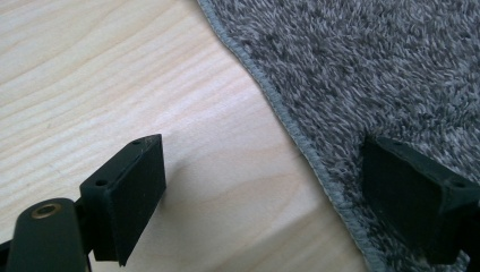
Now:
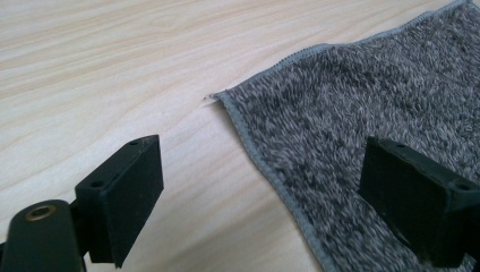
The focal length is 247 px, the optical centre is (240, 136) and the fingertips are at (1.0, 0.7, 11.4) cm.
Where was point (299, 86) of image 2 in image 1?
out of view
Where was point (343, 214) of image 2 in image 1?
[315, 80]
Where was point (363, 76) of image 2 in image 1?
out of view
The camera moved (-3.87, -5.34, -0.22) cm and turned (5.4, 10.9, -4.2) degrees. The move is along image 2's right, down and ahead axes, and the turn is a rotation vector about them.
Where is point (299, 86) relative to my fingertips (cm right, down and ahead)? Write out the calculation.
Same point in image 1: out of view, so can't triangulate
Depth by eye ~ 14.7 cm
Right of the camera = (x - centre x) * depth / focal length = (299 - 240) * 14.7 / 247 = 3.5 cm
Down from the camera = (y - centre y) * depth / focal length = (86 - 136) * 14.7 / 247 = -3.0 cm
Offset = (right, down, depth) - fingertips = (3.5, -3.0, 14.7) - (1.0, 0.7, 11.4) = (2.5, -3.7, 3.3) cm
Would the fingertips close on that exact spot? no
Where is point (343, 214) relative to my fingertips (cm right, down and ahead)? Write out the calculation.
Same point in image 1: (315, 80)
Lens distortion: small
Corrected for the turn = (315, 80) rotated by (-5.4, -10.9, 4.2) degrees = (268, 109)
Parallax in y = 109 - 214 = -105 px
Pixels from centre = 109 - 136 = -27 px
Depth = (focal length * move down - pixels from centre * move ahead) / parallax = (247 * (-5.34) - (-27) * (-0.22)) / (-105) = (-1318.98 - 5.94) / (-105) = -1324.92 / (-105) = 12.6 cm
Right of the camera = (x - centre x) * depth / focal length = (343 - 240) * 12.6 / 247 = 5.3 cm
Down from the camera = (y - centre y) * depth / focal length = (214 - 136) * 12.6 / 247 = 4.0 cm
Offset = (right, down, depth) - fingertips = (5.3, 4.0, 12.6) - (1.0, 0.7, 11.4) = (4.3, 3.3, 1.2) cm
Would the fingertips close on that exact spot? no
